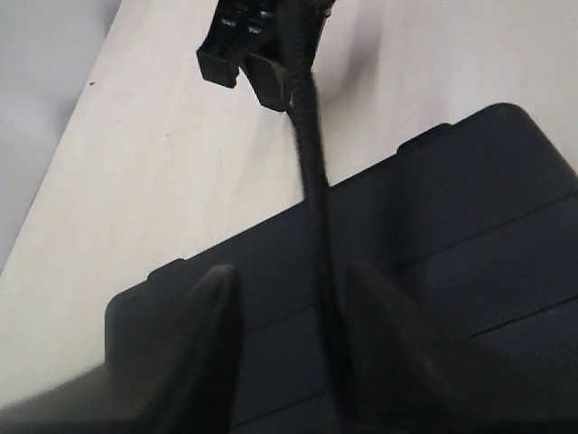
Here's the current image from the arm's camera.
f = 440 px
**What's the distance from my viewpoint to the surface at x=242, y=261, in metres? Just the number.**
0.250

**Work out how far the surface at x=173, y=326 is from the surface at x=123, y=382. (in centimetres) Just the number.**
2.0

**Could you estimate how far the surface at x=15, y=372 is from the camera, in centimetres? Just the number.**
37.5

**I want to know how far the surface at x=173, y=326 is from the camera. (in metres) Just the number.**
0.084

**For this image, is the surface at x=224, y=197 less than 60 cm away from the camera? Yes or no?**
yes

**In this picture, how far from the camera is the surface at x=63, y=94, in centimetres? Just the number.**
50.5

